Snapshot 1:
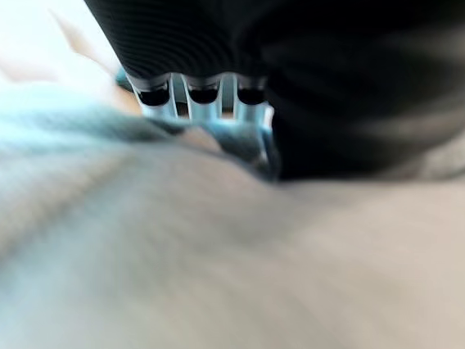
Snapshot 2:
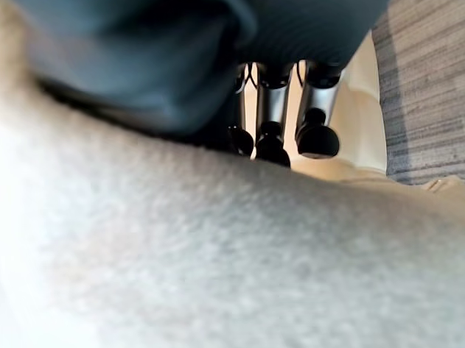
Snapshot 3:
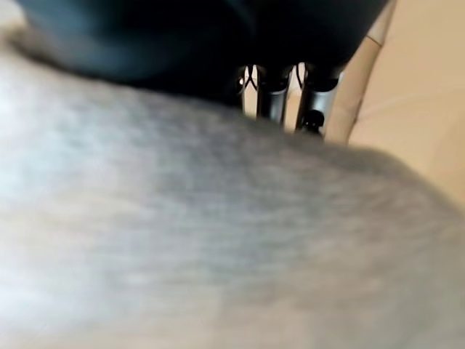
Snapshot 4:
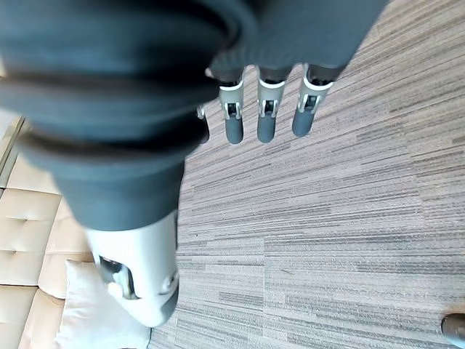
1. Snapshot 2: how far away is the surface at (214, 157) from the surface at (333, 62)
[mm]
Around 54mm.
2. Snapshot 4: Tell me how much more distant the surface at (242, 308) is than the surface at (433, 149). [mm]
Around 240mm.
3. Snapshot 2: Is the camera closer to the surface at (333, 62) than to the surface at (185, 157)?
No.
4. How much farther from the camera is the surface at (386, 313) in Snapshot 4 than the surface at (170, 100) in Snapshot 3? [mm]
479mm.
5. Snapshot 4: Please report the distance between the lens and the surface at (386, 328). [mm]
Around 539mm.
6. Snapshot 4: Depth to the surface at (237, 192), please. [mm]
Around 960mm.
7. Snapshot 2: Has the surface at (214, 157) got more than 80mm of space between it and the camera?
No.
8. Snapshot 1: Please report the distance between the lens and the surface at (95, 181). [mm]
Around 82mm.
